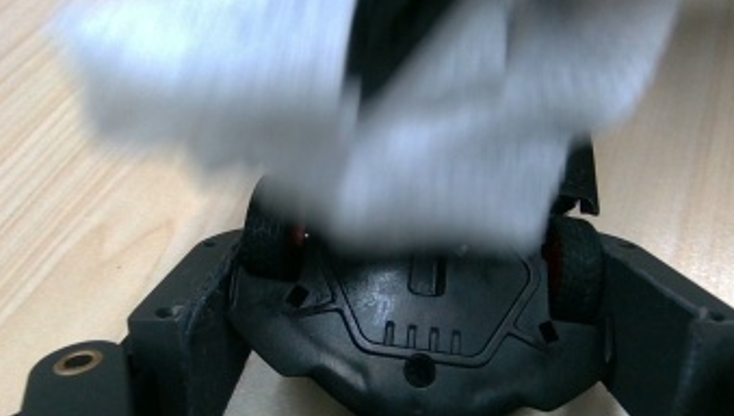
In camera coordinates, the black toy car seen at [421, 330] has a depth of 7.3 cm.
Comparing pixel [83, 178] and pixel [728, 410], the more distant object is pixel [83, 178].
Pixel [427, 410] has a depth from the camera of 6.8 cm.
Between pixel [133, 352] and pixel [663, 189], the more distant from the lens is pixel [663, 189].
